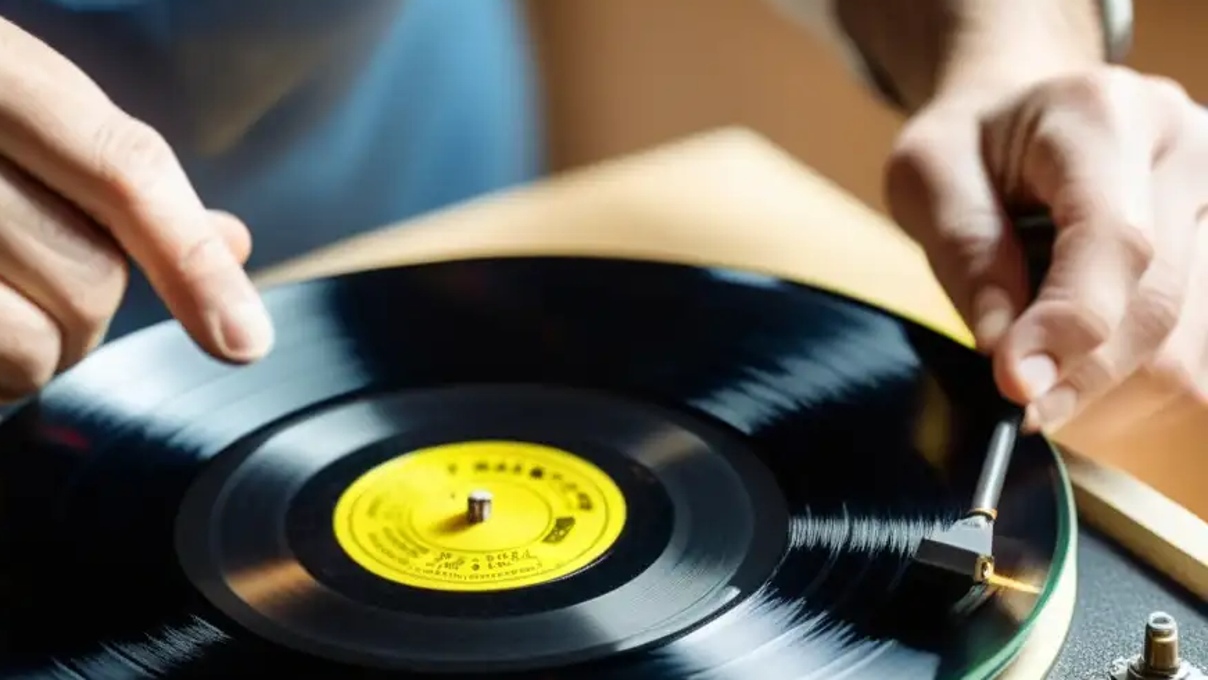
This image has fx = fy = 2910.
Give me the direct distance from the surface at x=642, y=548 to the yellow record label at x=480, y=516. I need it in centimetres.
Around 5 centimetres
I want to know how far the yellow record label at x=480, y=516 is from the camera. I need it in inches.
Around 31 inches
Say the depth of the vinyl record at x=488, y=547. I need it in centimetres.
Around 76 centimetres
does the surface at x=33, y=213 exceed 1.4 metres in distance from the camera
No
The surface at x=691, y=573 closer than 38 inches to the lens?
Yes
